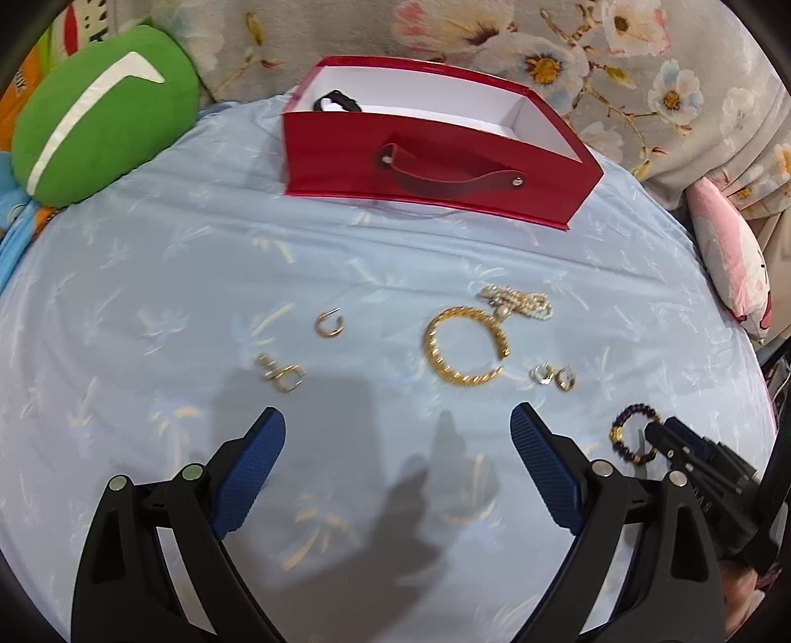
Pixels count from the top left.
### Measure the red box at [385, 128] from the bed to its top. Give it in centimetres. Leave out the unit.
10.4

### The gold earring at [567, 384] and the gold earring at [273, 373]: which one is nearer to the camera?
gold earring at [273, 373]

